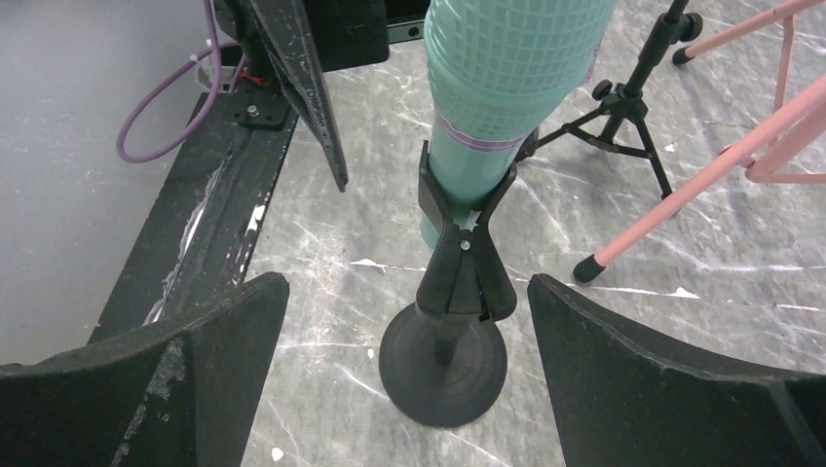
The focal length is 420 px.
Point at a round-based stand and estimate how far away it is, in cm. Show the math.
Position in the image: (442, 394)
Edge pixels: (379, 356), (503, 383)
Size in pixels = sqrt((503 - 379)**2 + (383 - 356)**2) = 127 px
True size ~ 10.7 cm
Depth = focal length * true size / size in pixels = 420 * 10.7 / 127 = 35.4 cm
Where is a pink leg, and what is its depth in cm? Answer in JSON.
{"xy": [592, 267], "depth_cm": 38.4}
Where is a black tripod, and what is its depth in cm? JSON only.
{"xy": [678, 26], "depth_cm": 32.5}
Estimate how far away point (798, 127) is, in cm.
36.1
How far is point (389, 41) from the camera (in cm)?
22.8
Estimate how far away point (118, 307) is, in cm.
38.9
